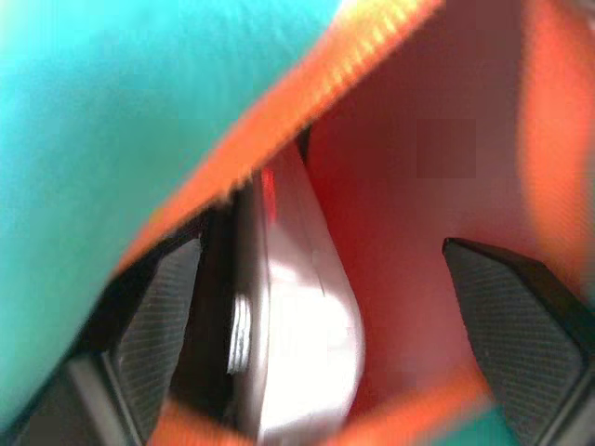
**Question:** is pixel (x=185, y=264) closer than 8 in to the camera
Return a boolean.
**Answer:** true

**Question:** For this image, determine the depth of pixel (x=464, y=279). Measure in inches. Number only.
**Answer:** 3.6

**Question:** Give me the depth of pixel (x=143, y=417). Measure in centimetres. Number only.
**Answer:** 6.4

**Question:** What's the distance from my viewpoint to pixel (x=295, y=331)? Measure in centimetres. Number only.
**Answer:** 9.2

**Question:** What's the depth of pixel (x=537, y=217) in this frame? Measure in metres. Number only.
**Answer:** 0.082

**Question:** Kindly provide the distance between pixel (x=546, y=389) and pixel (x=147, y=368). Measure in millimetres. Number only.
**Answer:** 71

